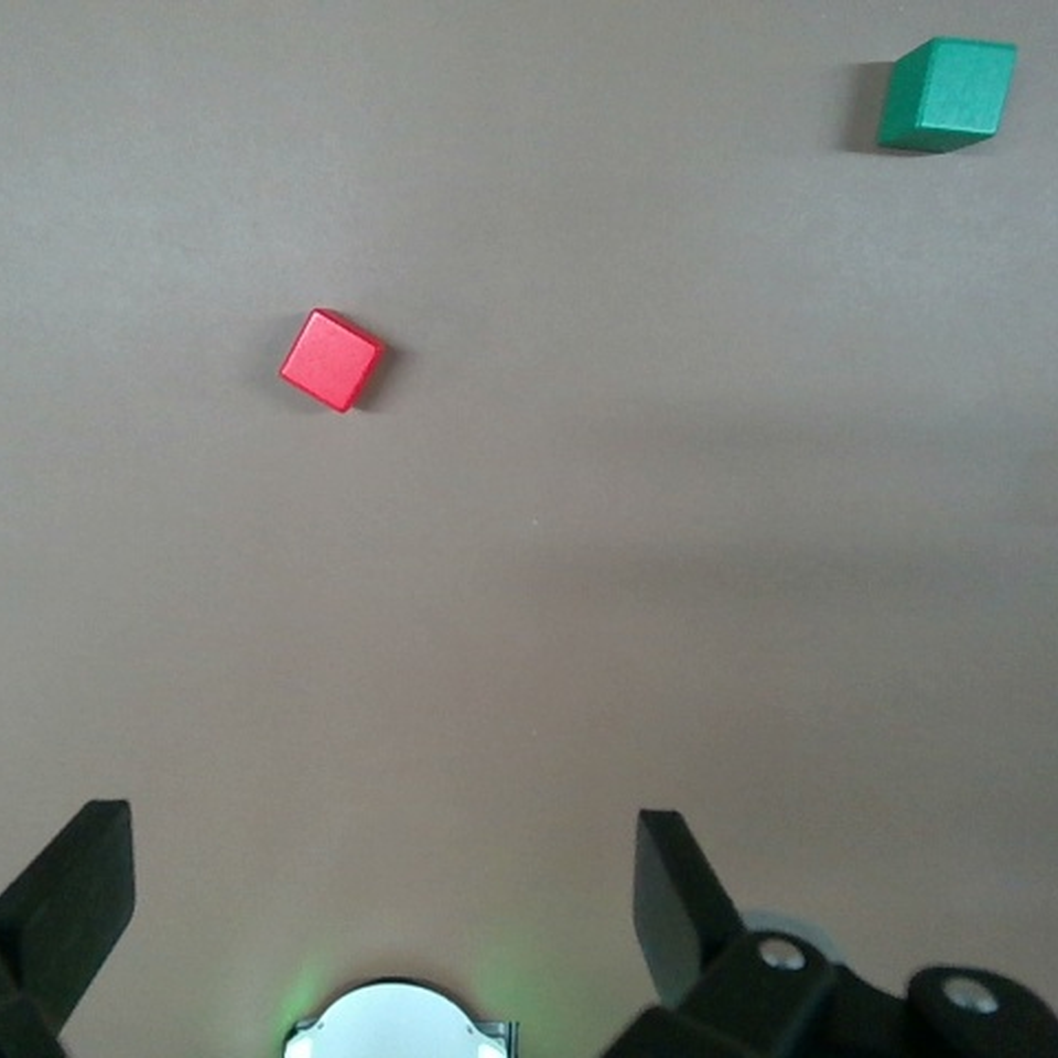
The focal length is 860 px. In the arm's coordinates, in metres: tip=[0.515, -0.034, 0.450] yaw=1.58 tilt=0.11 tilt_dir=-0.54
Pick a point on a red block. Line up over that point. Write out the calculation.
Red block: at (331, 362)
Spot straight below the gripper: (460, 510)
Gap right in the image ≈ -0.078 m
Gap up in the image ≈ 0.105 m
Image right, in the arm's axes = (cos(yaw), sin(yaw)) = (cos(1.58), sin(1.58)) = (-0.009, 1.000)
Image up, in the arm's axes = (-sin(yaw), cos(yaw)) = (-1.000, -0.009)
Move = gap right × image right + gap up × image up = -0.078 × (-0.009, 1.000) + 0.105 × (-1.000, -0.009) = (-0.104, -0.079) m
Goal = tip + move = (0.515, -0.034) + (-0.104, -0.079) = (0.411, -0.113) m
Distance to move = √((-0.104)² + (-0.079)²) = 0.131 m
Already lined up (within 0.02 m)? 0.131 ≥ 0.02, so no
